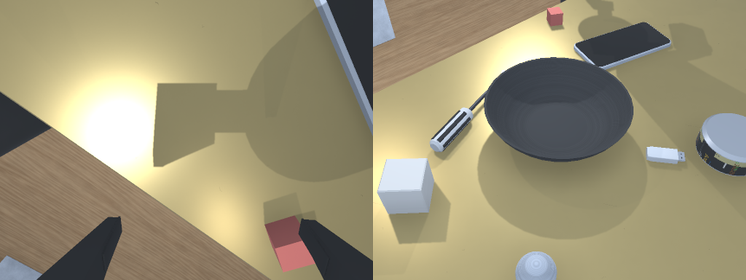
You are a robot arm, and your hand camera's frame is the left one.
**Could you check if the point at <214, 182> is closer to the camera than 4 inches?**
no

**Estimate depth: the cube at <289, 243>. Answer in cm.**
The camera sees the cube at <289, 243> at a depth of 15.4 centimeters.

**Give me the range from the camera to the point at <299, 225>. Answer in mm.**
From the viewpoint of this photo, the point at <299, 225> is 163 millimeters away.

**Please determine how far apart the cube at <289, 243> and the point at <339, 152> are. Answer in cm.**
The estimated distance from the point at <339, 152> to the cube at <289, 243> is 6.9 centimeters.

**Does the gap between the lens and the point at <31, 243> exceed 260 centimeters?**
no

